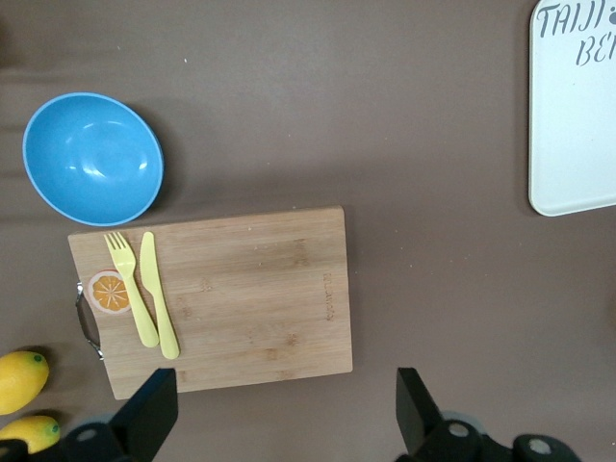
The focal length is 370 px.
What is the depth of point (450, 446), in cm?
9.7
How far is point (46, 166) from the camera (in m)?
0.383
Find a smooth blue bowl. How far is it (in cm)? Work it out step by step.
Position in the image: (92, 158)
Edges: (48, 203), (137, 115)
Size in the image = √((137 - 48)² + (203 - 115)²) = 125 px
True size ≈ 13.1 cm
Depth = focal length · true size / size in the image = 370 · 13.1 / 125 = 38.8 cm
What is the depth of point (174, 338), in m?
0.478
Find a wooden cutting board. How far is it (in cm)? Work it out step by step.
Position in the image: (255, 284)
Edges: (94, 316), (347, 289)
Size in the image = √((347 - 94)² + (316 - 289)²) = 254 px
True size ≈ 32.2 cm
Depth = focal length · true size / size in the image = 370 · 32.2 / 254 = 46.9 cm
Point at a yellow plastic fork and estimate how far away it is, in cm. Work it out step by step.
Position in the image: (122, 255)
Edges: (114, 232), (154, 346)
Size in the image = √((154 - 114)² + (346 - 232)²) = 121 px
True size ≈ 15.4 cm
Depth = focal length · true size / size in the image = 370 · 15.4 / 121 = 47.1 cm
